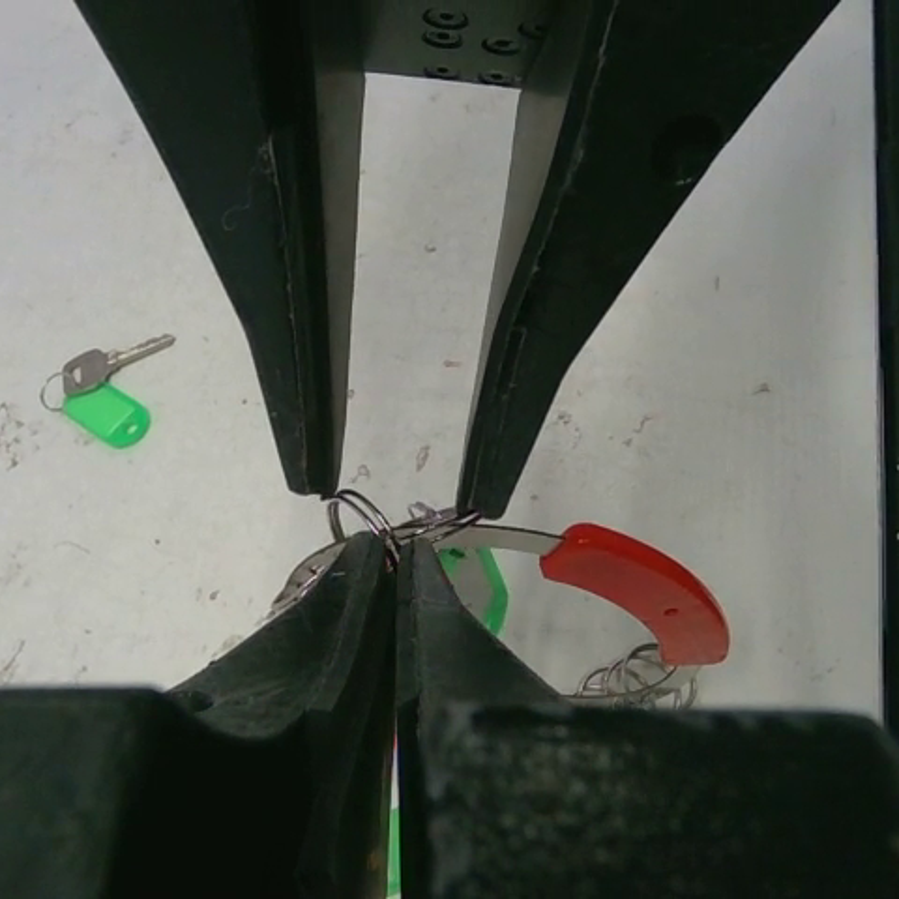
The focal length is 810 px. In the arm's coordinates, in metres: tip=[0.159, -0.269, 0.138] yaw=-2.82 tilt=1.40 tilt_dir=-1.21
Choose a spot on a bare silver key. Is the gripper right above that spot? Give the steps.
Bare silver key: at (92, 366)
Where the gripper would land: (493, 705)
Error right in the picture: about -0.177 m
Error up in the picture: about 0.154 m
Picture right, in the arm's axes = (cos(yaw), sin(yaw)) = (cos(-2.82), sin(-2.82)) = (-0.949, -0.316)
Picture up, in the arm's axes = (-sin(yaw), cos(yaw)) = (0.316, -0.949)
Move = error right * picture right + error up * picture up = -0.177 * (-0.949, -0.316) + 0.154 * (0.316, -0.949) = (0.217, -0.090) m
Target = tip + move = (0.159, -0.269) + (0.217, -0.090) = (0.376, -0.359) m
Length of the move = sqrt(0.217^2 + (-0.090)^2) = 0.235 m
Lined up (within 0.02 m)? 0.235 >= 0.02, so no
